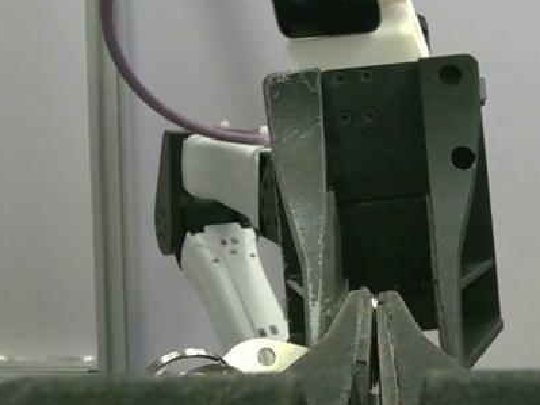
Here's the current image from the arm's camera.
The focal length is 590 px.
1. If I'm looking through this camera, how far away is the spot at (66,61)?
0.884 m.
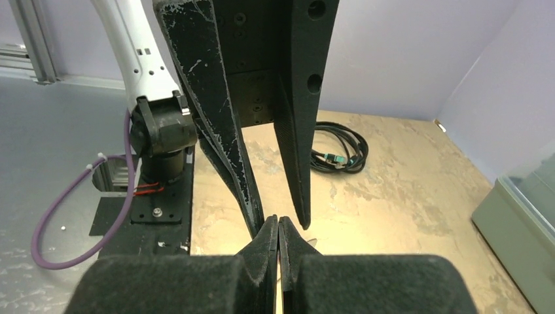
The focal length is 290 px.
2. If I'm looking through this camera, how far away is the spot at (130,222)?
0.404 m.
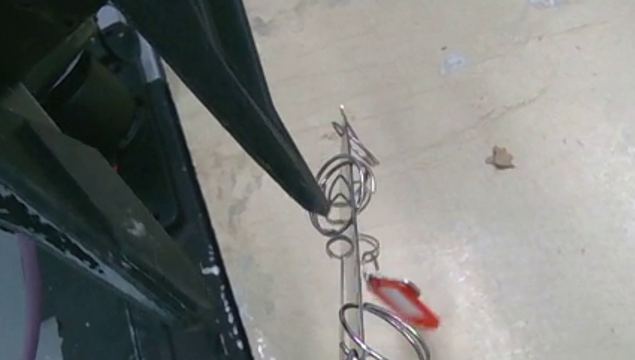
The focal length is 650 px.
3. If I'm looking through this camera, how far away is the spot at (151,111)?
0.474 m.
